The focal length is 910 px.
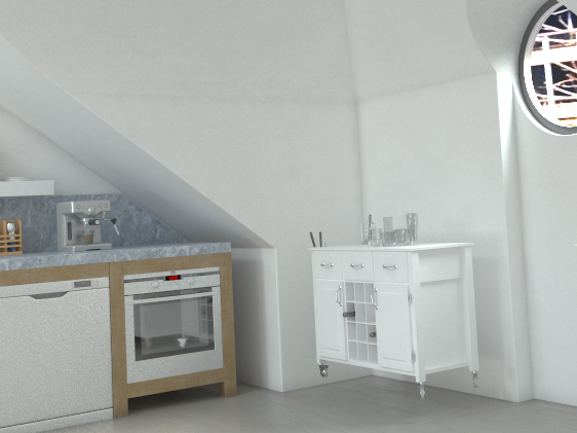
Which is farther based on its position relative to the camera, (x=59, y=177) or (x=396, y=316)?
(x=59, y=177)

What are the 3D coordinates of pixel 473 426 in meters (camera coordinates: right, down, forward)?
(0.94, 1.06, 4.67)

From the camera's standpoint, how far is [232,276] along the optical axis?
6.44 m

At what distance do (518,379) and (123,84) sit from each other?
2.84 m

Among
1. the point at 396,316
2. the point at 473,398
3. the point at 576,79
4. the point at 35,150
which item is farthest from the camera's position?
the point at 576,79

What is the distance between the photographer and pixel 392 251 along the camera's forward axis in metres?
4.99

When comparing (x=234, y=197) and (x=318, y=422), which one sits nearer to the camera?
(x=318, y=422)

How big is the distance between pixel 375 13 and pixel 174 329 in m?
2.28

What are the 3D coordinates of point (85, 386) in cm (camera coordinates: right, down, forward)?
(-115, 96, 544)

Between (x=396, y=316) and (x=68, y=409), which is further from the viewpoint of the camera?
(x=68, y=409)

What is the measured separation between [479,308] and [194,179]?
1888 millimetres

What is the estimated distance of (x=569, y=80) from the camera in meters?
40.1

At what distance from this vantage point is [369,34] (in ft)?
18.2

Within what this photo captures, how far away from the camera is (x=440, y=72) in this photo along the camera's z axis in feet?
17.8

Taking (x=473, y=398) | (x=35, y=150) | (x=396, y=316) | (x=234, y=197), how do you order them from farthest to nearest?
1. (x=35, y=150)
2. (x=234, y=197)
3. (x=473, y=398)
4. (x=396, y=316)

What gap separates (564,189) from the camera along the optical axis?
4.91 metres

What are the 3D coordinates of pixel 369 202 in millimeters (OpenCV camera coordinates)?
(554, -98, 6245)

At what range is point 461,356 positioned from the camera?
508 centimetres

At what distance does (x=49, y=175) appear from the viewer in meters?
6.31

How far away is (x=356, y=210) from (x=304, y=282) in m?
0.64

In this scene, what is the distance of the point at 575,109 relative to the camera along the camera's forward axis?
40.1 m

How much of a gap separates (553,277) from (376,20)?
183 cm

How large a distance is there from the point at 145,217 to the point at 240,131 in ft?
3.98
